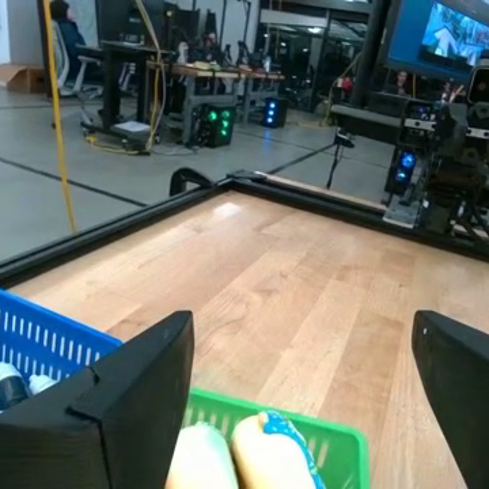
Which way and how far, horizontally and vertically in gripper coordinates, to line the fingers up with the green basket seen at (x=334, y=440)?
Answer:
right by 2.9 centimetres and down by 12.4 centimetres
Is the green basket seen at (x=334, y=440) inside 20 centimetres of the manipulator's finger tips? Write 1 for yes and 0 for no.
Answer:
1
